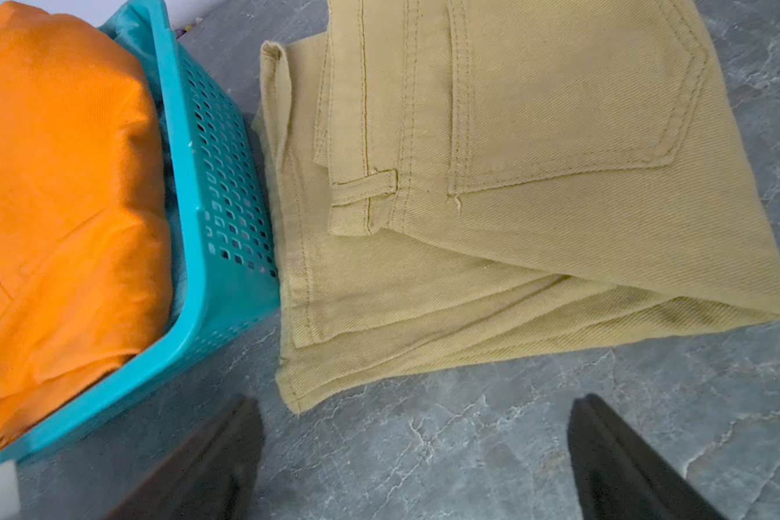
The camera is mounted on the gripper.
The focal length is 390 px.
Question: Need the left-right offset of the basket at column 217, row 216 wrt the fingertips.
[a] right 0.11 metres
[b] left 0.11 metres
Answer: [b]

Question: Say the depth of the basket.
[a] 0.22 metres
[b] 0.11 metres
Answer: [a]

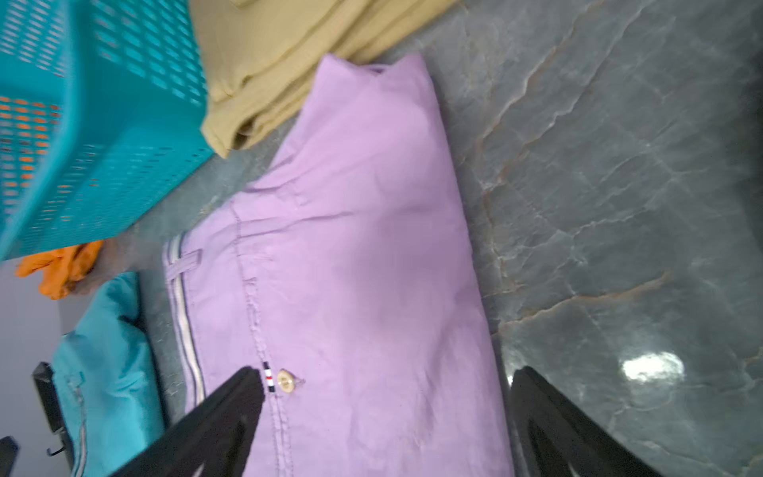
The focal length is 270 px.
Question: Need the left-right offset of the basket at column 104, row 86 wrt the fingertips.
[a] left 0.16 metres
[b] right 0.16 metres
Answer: [a]

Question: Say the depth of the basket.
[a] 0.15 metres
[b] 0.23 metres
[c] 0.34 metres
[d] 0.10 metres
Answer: [a]

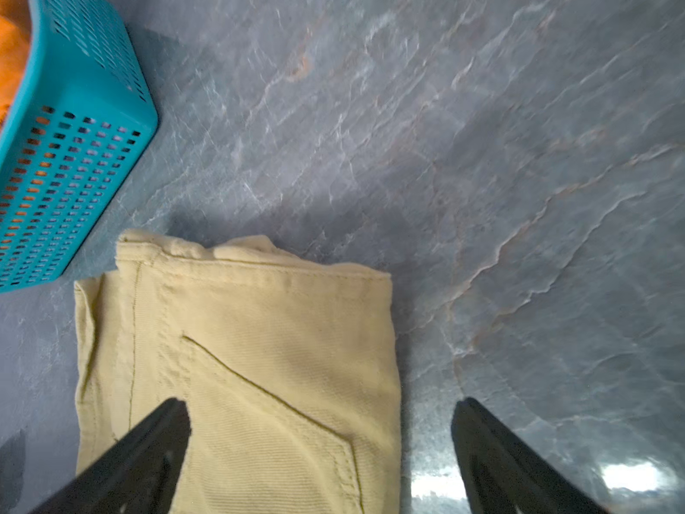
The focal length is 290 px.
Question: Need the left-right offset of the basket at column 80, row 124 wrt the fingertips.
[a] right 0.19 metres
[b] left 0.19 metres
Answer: [b]

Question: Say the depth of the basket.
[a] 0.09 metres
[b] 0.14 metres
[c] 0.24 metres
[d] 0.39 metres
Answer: [c]

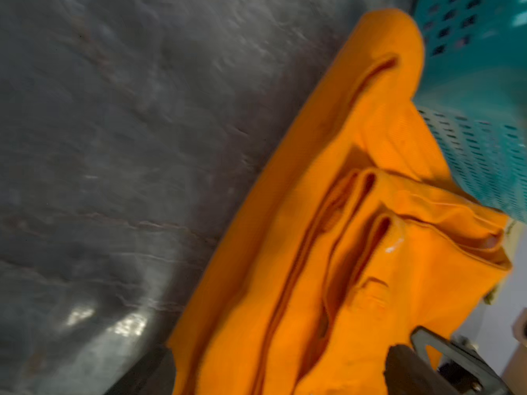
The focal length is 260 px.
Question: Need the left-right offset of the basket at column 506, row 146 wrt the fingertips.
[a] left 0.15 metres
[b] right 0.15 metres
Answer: [b]

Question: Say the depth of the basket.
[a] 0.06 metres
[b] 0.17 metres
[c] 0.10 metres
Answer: [b]

